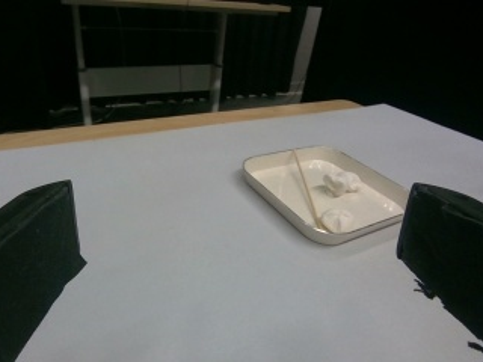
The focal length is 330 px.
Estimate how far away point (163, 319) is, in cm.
22.1
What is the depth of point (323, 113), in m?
0.605
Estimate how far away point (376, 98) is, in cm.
110.2
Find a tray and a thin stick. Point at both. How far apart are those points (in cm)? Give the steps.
Tray: pixel (376, 204), depth ≈ 35.7 cm
Thin stick: pixel (314, 214), depth ≈ 33.3 cm
Difference in the image plane ≈ 7.7 cm
Depth difference = 35.7 - 33.3 = 2.4 cm
Total distance = sqrt(difference in the image plane^2 + depth difference^2) = sqrt(7.7^2 + 2.4^2) = 8.1 cm
